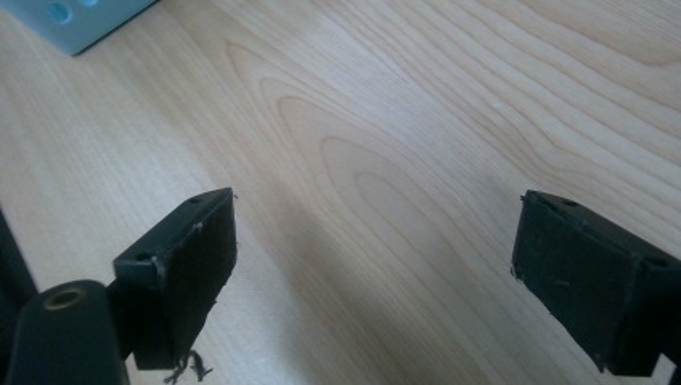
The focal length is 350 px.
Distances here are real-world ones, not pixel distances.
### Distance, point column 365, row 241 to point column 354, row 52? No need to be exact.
0.09m

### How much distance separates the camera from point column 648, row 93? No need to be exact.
0.14m

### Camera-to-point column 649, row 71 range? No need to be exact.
0.14m

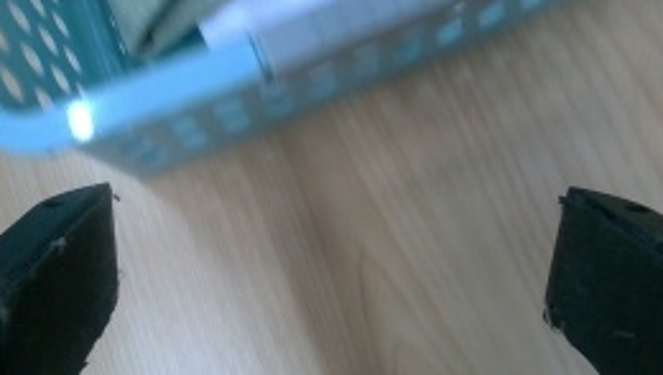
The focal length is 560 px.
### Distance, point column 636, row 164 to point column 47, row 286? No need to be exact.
0.19m

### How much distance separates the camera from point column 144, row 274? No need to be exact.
0.19m

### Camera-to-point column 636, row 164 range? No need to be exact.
0.20m

